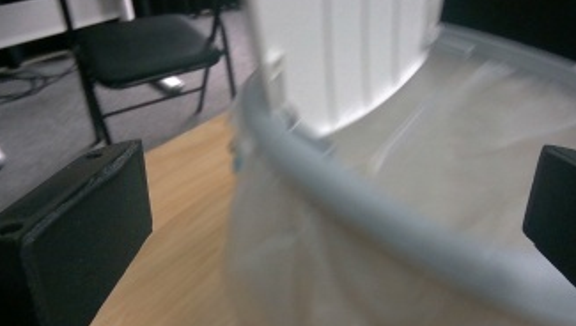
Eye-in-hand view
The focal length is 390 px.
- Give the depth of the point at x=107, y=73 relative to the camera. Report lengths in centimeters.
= 104
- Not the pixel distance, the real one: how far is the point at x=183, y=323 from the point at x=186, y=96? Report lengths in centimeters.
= 151
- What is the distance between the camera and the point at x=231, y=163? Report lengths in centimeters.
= 52
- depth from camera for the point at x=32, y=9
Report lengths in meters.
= 1.58
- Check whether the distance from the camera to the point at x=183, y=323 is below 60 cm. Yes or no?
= yes
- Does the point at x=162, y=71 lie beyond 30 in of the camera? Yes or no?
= yes
